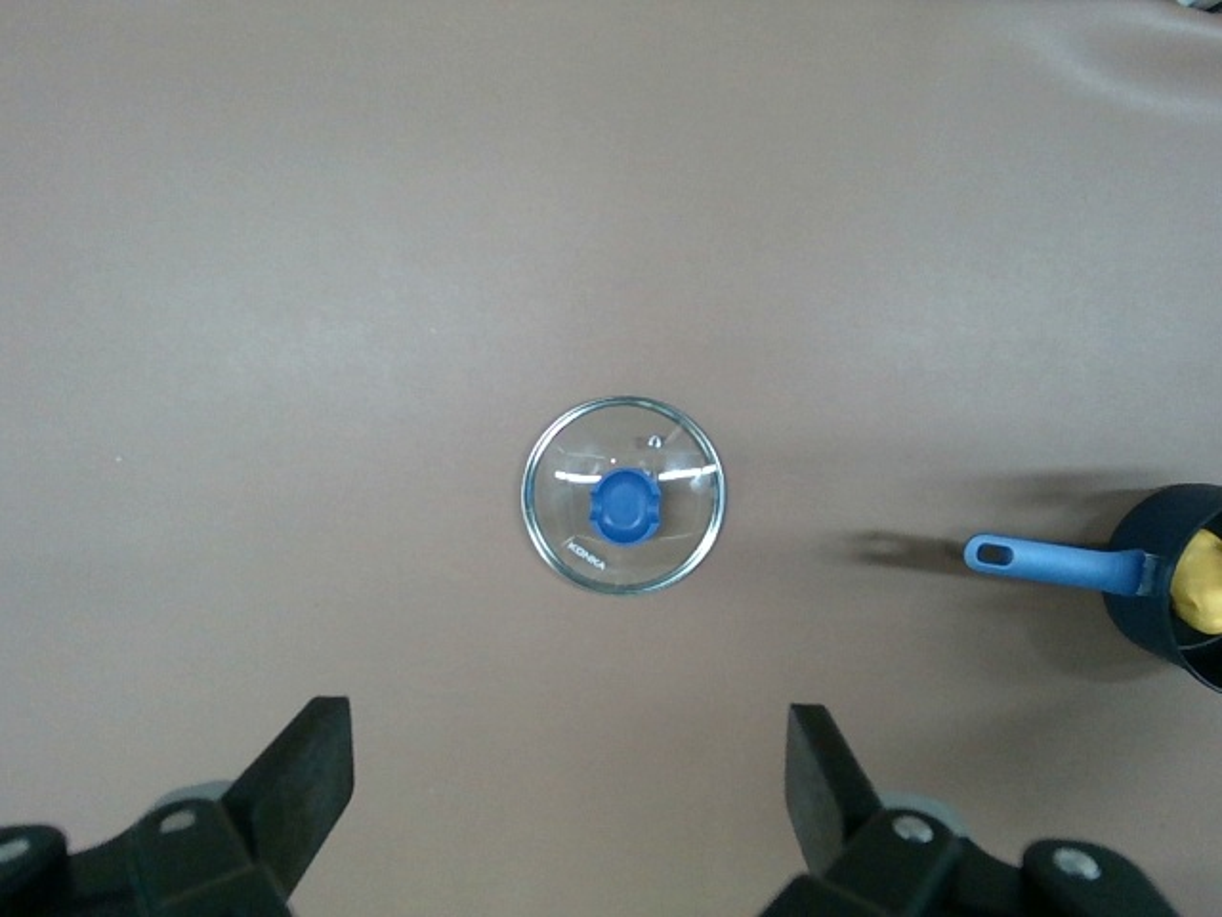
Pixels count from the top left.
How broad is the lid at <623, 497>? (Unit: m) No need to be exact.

0.17 m

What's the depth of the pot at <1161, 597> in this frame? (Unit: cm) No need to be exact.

About 58 cm.

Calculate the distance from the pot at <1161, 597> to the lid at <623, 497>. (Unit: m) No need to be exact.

Somewhere around 0.43 m.

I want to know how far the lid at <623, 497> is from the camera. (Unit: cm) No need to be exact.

That's 58 cm.

